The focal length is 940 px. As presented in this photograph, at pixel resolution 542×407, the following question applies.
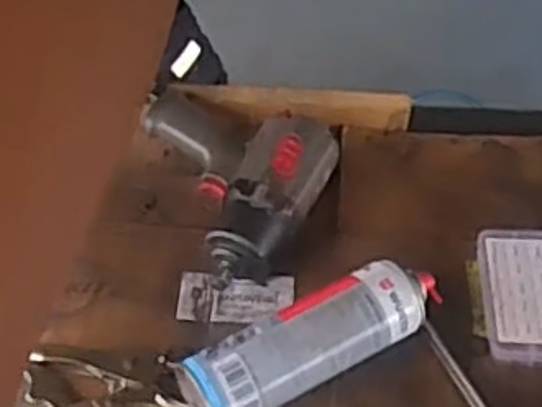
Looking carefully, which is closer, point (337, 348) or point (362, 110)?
point (337, 348)

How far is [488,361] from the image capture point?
2.618ft

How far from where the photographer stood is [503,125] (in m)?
0.962

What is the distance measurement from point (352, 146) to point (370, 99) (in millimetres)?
51

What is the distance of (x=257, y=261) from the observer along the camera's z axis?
814 mm

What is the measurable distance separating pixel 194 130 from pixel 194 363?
259 millimetres

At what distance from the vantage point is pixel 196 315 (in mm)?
826

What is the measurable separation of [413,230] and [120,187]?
0.925ft

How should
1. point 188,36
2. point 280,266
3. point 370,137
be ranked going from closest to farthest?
point 280,266 → point 370,137 → point 188,36

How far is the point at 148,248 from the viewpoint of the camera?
886 mm

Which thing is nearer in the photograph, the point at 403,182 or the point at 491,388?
the point at 491,388

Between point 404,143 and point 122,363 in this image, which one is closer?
point 122,363

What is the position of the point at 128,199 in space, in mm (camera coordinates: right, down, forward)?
(-138, -4, 908)

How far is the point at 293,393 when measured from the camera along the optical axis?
2.390 ft

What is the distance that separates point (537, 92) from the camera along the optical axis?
249.9 cm

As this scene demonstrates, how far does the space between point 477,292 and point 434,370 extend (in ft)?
0.311

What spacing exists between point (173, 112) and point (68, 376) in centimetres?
27.4

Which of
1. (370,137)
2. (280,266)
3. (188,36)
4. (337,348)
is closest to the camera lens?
(337,348)

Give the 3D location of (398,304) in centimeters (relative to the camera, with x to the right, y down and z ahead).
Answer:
(10.2, 8.1, 76.6)

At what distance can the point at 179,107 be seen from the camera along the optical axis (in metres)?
0.905

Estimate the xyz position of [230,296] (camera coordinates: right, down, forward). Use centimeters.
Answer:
(-3.6, 8.2, 83.4)

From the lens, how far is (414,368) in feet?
2.554

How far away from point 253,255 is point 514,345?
0.227 meters
